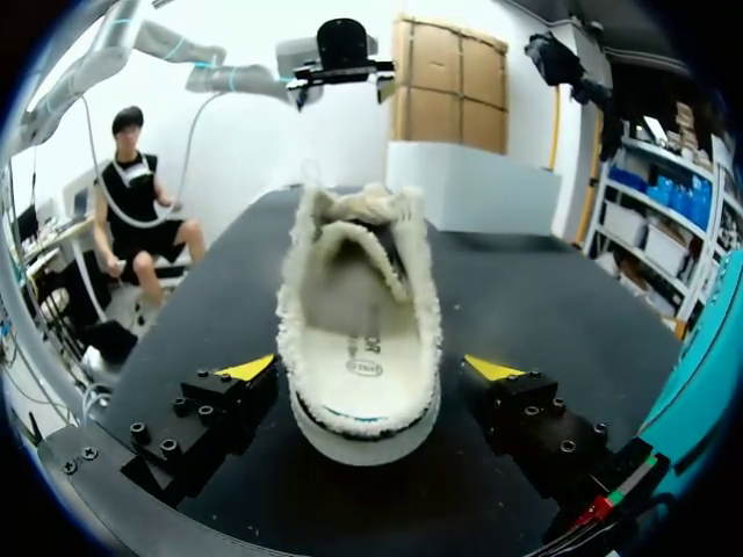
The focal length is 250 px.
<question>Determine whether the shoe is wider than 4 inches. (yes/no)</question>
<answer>No.</answer>
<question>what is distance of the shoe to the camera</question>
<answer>Roughly 5.5 inches from the viewpoint.</answer>
